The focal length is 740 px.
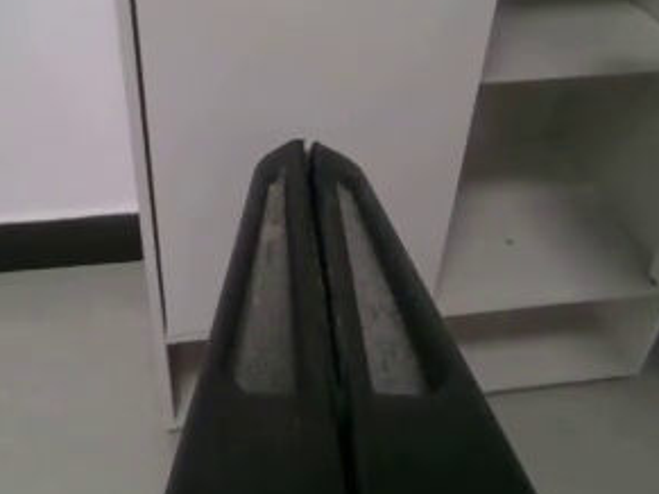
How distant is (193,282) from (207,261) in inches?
0.92

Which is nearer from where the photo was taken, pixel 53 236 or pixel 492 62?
pixel 492 62

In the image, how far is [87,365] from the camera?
0.74 meters

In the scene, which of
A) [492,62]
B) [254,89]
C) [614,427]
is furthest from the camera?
[614,427]

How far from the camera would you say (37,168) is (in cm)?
75.2

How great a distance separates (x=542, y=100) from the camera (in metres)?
0.85

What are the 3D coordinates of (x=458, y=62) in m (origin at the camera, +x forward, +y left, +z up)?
(0.506, -0.086, 0.127)

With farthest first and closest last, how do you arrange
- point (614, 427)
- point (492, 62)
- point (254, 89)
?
point (614, 427) → point (492, 62) → point (254, 89)

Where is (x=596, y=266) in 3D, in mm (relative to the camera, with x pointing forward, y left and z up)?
(746, -254, -17)

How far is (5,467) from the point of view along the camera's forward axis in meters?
0.66

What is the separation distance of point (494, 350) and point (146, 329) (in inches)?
14.66

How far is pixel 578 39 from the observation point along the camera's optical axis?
658 millimetres

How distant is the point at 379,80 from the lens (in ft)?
1.64

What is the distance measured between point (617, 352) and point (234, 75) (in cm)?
55.9

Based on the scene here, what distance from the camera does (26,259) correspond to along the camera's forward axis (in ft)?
2.63

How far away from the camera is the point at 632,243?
2.511 feet

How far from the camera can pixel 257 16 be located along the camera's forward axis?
446 millimetres

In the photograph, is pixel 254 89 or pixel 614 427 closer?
pixel 254 89

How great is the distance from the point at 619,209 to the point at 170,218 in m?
0.48

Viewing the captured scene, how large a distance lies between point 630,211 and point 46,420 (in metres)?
0.61

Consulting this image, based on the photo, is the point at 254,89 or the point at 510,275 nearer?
the point at 254,89

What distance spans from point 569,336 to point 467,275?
0.19 metres

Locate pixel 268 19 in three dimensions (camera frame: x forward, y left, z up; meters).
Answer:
(0.450, 0.040, 0.143)
